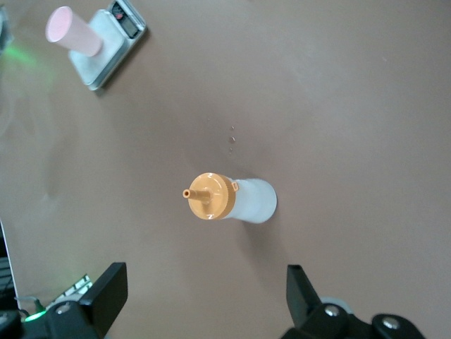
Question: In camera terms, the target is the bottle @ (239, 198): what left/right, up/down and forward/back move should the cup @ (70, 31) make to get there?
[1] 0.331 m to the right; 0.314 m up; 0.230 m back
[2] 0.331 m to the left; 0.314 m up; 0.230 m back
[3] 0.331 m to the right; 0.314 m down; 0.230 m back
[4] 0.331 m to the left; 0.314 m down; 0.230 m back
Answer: 3

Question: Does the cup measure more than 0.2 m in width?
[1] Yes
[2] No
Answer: 2

